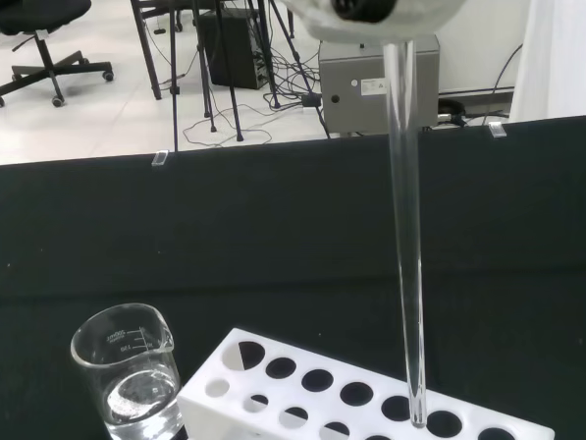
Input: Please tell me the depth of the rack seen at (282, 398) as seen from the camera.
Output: 0.39 m
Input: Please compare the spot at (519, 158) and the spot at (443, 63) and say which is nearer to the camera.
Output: the spot at (519, 158)
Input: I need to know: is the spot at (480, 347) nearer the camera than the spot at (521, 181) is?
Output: yes
